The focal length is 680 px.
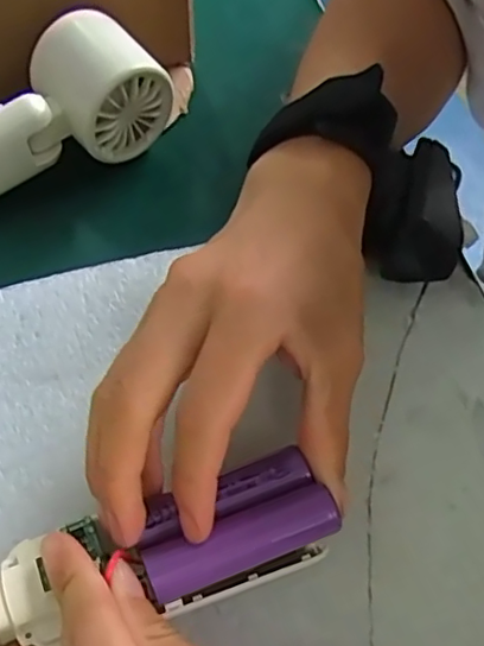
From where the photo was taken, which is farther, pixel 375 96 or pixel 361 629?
pixel 375 96

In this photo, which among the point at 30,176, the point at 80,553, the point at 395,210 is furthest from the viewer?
the point at 30,176

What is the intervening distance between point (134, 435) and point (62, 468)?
0.068 meters

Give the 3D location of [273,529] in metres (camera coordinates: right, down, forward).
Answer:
(0.010, 0.068, 0.220)

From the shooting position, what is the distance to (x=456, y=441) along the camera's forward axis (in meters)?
0.272

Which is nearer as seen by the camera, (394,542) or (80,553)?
(80,553)

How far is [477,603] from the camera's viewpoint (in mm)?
237

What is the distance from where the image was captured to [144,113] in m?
0.355

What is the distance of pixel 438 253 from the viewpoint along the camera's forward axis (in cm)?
29.4

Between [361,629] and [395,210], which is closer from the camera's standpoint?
[361,629]

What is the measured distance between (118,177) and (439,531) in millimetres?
237

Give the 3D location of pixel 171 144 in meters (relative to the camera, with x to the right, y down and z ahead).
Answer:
(-0.039, -0.097, 0.379)

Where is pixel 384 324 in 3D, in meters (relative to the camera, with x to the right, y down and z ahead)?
(0.062, 0.001, 0.306)

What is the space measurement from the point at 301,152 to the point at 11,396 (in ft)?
0.509

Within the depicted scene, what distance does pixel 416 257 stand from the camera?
0.293 metres

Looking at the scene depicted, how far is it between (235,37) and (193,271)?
27.3 cm

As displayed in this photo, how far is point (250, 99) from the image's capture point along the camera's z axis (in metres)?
0.402

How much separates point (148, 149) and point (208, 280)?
0.591 ft

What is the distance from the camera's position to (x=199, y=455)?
0.202m

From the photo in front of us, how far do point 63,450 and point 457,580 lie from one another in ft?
0.506

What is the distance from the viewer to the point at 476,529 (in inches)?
9.92

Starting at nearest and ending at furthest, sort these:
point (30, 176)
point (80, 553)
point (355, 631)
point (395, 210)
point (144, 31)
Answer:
1. point (80, 553)
2. point (355, 631)
3. point (395, 210)
4. point (30, 176)
5. point (144, 31)

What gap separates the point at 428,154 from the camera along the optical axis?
0.327m
